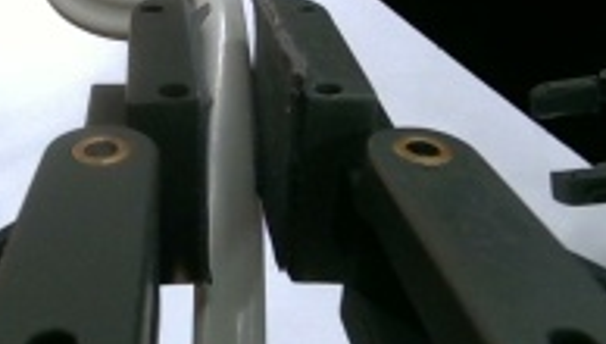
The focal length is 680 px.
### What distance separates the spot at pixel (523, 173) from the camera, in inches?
24.3 inches

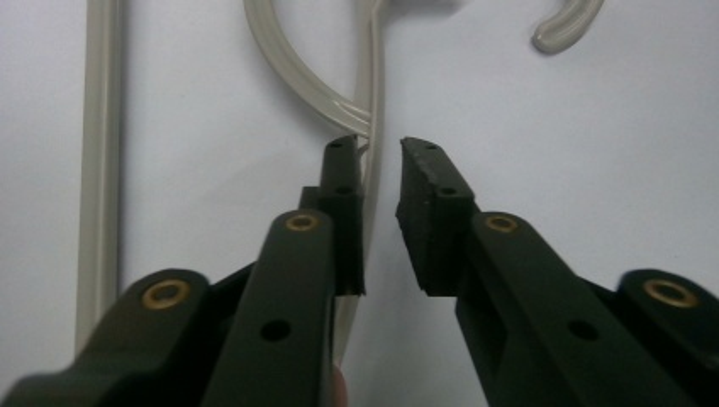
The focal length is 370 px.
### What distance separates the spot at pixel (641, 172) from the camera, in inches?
5.1 inches

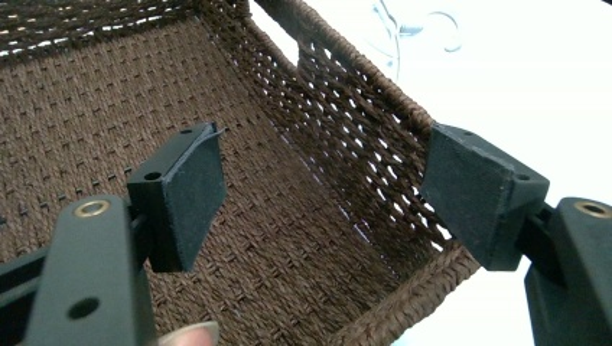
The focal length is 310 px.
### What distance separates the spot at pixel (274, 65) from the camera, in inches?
9.5 inches

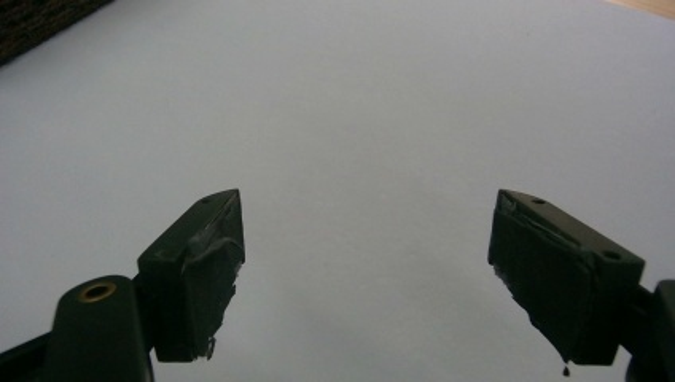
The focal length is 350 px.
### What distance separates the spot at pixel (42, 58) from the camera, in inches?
11.1 inches

